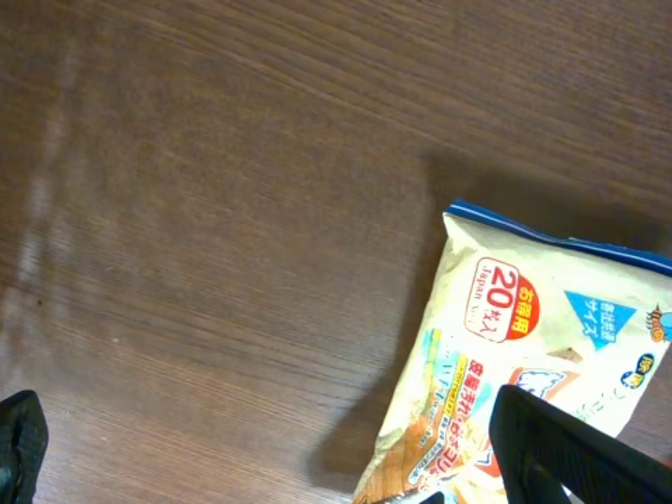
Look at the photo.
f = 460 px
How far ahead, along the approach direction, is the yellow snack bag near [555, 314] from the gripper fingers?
10.9 cm
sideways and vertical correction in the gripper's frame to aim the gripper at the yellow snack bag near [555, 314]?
13.5 cm right, 4.8 cm down
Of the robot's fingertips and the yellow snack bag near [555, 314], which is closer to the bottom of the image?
the robot's fingertips
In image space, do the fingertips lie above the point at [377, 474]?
yes
